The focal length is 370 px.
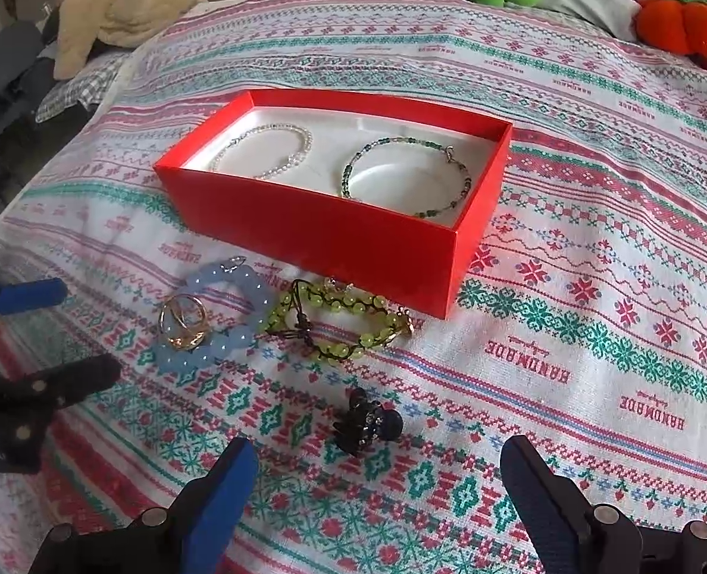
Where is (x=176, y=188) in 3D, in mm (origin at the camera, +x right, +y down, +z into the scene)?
(-105, -62, 197)

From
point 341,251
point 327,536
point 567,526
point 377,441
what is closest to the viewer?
point 567,526

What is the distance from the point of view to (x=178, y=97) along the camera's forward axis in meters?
0.365

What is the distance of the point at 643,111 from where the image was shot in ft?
0.830

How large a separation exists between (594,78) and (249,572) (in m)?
0.471

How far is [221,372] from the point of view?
16.6 centimetres

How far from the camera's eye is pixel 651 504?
100 mm

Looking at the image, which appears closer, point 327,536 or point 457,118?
point 327,536

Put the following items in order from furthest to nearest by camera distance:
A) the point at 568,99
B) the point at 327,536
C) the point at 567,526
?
1. the point at 568,99
2. the point at 327,536
3. the point at 567,526

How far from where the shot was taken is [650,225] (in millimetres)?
178

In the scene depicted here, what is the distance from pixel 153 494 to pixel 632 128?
1.461 feet

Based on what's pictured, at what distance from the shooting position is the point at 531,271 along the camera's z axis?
6.78 inches

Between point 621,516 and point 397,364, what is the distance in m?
0.112

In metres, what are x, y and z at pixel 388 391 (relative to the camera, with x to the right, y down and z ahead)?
(0.015, 0.044, 0.150)

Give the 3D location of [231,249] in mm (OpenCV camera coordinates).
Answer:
(-74, -24, 215)

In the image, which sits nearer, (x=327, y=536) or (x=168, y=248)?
(x=327, y=536)

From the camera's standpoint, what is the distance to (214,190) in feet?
0.584

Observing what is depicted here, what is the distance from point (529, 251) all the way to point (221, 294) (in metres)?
0.170

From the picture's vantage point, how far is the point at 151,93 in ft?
1.337

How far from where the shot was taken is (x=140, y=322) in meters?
0.191

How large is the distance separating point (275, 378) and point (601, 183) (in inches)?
9.16

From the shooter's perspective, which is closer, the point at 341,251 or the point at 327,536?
the point at 327,536

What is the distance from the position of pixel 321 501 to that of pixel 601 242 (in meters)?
0.195
